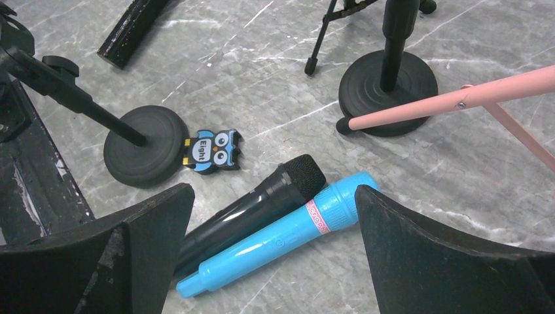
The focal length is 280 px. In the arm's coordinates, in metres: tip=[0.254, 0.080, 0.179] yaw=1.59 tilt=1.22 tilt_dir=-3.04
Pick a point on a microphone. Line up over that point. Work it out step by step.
Microphone: pixel (328, 214)
Where the gripper would land: (308, 221)
Offset right in the picture ≈ 0.020 m
Offset up in the picture ≈ 0.007 m
Picture right, in the arm's axes = (cos(yaw), sin(yaw)) = (cos(1.59), sin(1.59)) = (-0.019, 1.000)
Picture up, in the arm's axes = (-sin(yaw), cos(yaw)) = (-1.000, -0.019)
Move = offset right · picture right + offset up · picture up = 0.020 · (-0.019, 1.000) + 0.007 · (-1.000, -0.019) = (-0.007, 0.020) m
Goal = tip + move = (0.254, 0.080) + (-0.007, 0.020) = (0.247, 0.100) m
Distance to move = √((-0.007)² + 0.020²) = 0.021 m
Lined up to begin with (within 0.02 m)? 0.021 ≥ 0.02, so no
